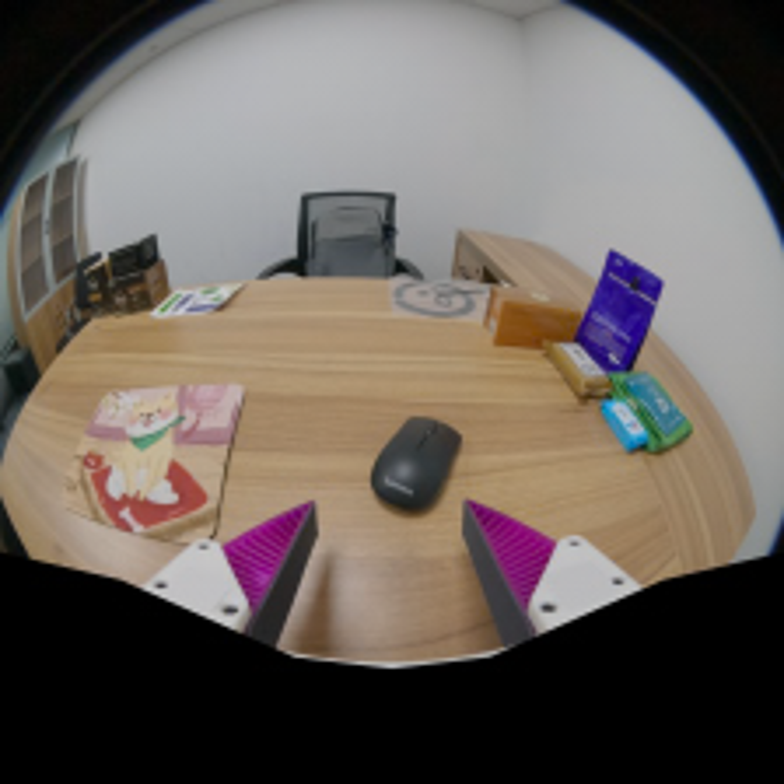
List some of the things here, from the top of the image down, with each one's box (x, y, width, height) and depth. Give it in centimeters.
black mesh office chair: [259, 192, 165, 88]; 108.2 cm
purple pouch: [574, 252, 91, 119]; 40.0 cm
colorful paper booklet: [150, 284, 95, 34]; 54.4 cm
brown box: [483, 287, 98, 59]; 42.7 cm
small blue packet: [602, 399, 46, 53]; 32.5 cm
black computer mouse: [371, 416, 91, 95]; 24.3 cm

